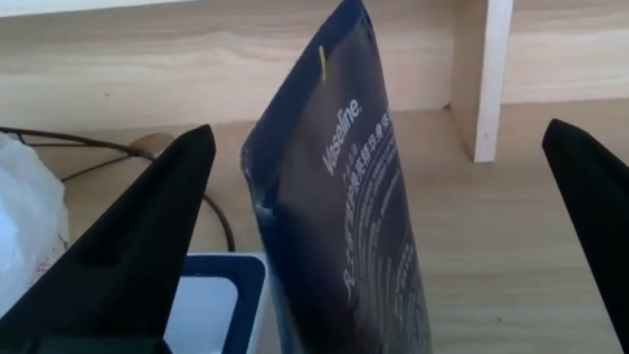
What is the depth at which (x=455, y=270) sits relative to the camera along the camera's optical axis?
284mm

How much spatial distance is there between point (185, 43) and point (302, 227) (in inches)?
16.74

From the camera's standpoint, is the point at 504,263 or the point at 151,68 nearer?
the point at 504,263

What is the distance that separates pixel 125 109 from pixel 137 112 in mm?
13

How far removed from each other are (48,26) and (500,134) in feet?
1.55

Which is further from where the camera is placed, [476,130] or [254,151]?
[476,130]

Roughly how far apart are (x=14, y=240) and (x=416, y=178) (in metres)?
0.29

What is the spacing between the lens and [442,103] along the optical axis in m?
0.45

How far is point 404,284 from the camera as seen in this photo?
0.400 ft

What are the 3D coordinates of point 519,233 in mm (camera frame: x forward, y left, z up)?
(301, -150, -42)

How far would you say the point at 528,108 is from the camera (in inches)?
17.24

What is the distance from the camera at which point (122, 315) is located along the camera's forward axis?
75 millimetres

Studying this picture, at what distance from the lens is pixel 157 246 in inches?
3.45

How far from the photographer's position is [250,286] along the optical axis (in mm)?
211

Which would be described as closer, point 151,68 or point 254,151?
point 254,151

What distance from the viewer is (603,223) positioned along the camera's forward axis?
0.09 m

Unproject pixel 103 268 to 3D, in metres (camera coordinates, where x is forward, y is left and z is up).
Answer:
(0.077, 0.036, -0.016)
